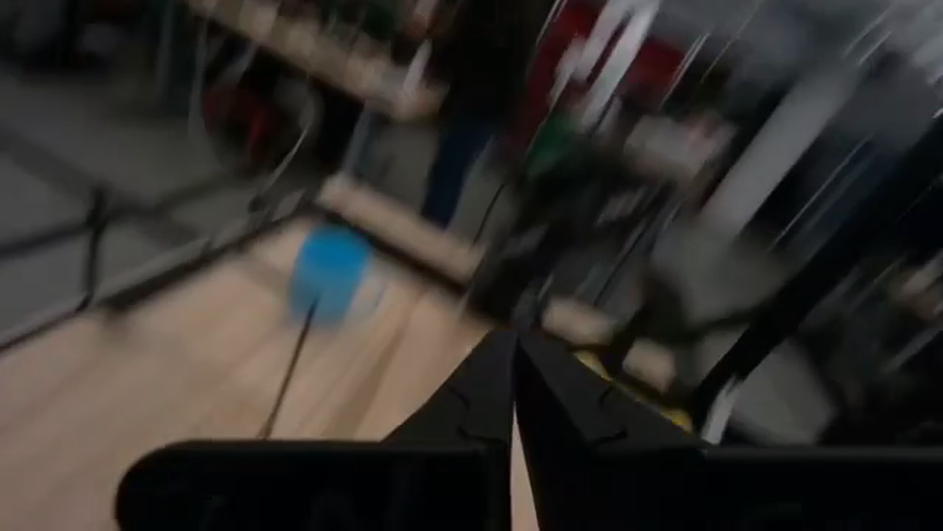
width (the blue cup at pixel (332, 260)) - 81 millimetres
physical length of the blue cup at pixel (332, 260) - 125 millimetres
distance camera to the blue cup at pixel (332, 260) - 588 millimetres
